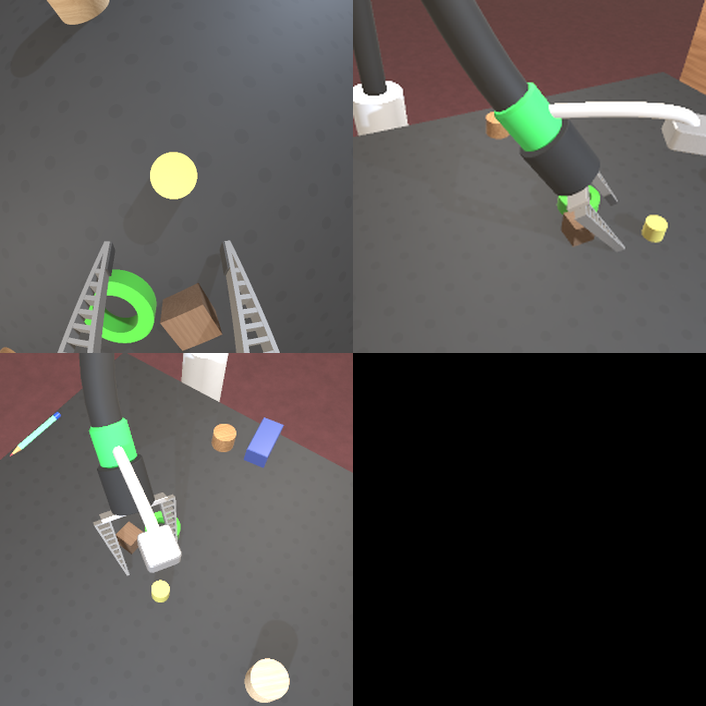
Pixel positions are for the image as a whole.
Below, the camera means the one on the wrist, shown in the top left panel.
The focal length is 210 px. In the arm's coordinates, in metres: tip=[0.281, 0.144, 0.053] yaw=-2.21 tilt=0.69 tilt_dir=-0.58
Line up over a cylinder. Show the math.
Cylinder: pixel (173, 176)
Going straight down, the gripper lands at: (167, 243)
Gap right in the image ≈ 0.004 m
Gap up in the image ≈ 0.043 m
Image right, in the arm's axes = (cos(yaw), sin(yaw)) = (cos(-2.21), sin(-2.21)) = (-0.597, -0.803)
Image up, in the arm's axes = (-sin(yaw), cos(yaw)) = (0.803, -0.597)
Move = gap right × image right + gap up × image up = 0.004 × (-0.597, -0.803) + 0.043 × (0.803, -0.597) = (0.032, -0.029) m
New position = tip + move = (0.281, 0.144) + (0.032, -0.029) = (0.313, 0.115) m
Distance to move = √(0.032² + (-0.029)²) = 0.043 m
Lined up already (within 0.02 m)? 0.043 ≥ 0.02, so no
